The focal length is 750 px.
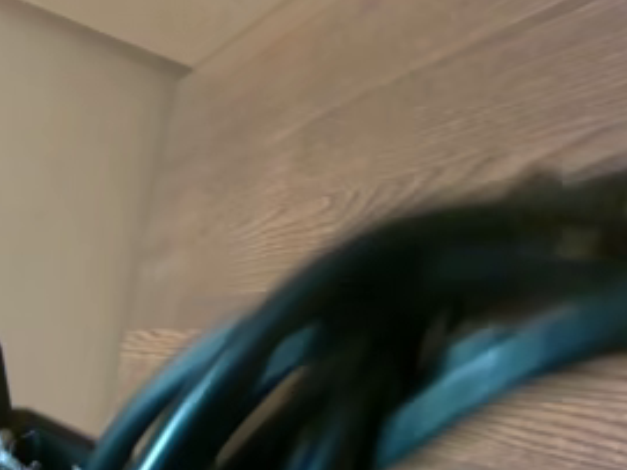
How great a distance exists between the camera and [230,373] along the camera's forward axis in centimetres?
9.6

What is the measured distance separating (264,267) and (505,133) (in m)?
0.293

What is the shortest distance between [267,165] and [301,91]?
83 millimetres

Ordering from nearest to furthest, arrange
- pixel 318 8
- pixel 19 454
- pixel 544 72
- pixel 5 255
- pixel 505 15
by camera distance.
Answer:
1. pixel 19 454
2. pixel 544 72
3. pixel 505 15
4. pixel 318 8
5. pixel 5 255

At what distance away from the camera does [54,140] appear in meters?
1.011

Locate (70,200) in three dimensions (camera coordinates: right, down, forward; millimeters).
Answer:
(-339, -48, 1011)

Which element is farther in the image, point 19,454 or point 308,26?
point 308,26

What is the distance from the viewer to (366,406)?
0.311 ft

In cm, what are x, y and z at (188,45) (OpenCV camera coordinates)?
(-16.9, -25.5, 99.3)

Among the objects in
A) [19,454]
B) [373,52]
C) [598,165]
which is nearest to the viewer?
[19,454]

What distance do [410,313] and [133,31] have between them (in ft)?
3.145

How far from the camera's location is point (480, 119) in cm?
53.1

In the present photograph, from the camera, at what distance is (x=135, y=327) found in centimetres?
98.2

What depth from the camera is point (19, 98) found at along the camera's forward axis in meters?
0.994

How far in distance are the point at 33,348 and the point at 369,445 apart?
94.2 centimetres

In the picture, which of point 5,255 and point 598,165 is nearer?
point 598,165

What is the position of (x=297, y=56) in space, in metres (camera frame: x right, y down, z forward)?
(-0.019, -0.185, 0.786)

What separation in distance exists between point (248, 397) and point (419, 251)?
0.029m

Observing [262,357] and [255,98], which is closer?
[262,357]

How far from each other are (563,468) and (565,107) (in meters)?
0.205

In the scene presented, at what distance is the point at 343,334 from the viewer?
9.9 cm

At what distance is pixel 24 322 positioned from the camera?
947 mm

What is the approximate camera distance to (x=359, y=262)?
0.102 meters
